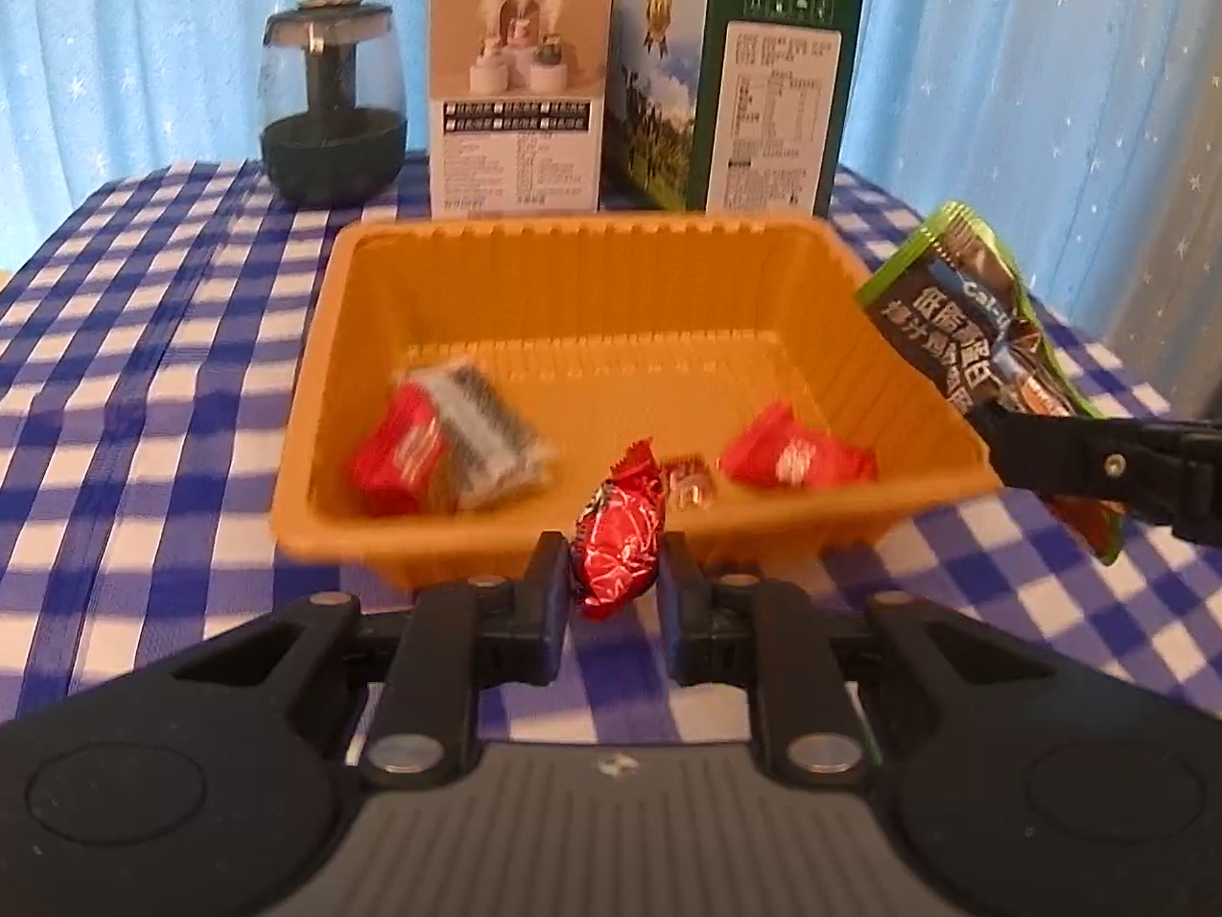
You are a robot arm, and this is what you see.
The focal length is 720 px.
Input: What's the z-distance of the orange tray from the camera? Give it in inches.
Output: 15 inches
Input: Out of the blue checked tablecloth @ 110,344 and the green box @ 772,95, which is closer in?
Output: the blue checked tablecloth
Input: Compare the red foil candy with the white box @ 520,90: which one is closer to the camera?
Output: the red foil candy
